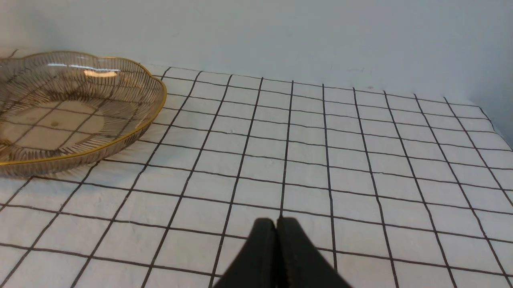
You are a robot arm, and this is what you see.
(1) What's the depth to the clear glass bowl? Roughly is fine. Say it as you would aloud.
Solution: four hundred sixty-three millimetres
